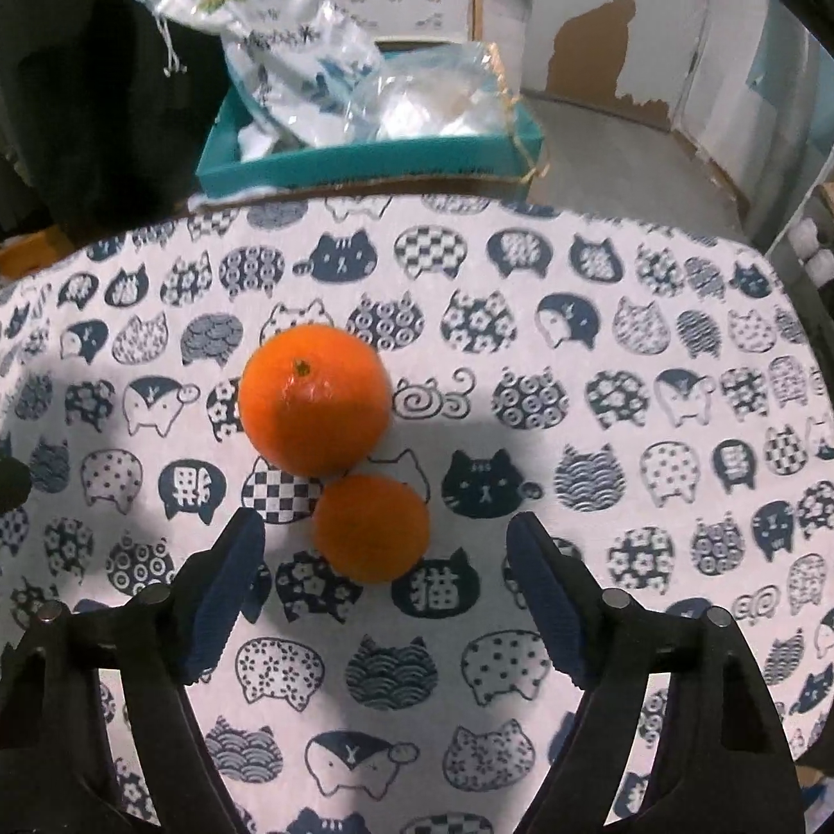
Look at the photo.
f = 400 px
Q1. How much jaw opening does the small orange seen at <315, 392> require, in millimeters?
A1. 61

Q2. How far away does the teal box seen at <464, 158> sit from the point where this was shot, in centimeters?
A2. 31.5

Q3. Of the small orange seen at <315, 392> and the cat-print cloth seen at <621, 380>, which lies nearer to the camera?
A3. small orange

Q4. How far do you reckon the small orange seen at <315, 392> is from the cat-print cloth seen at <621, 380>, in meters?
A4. 0.165

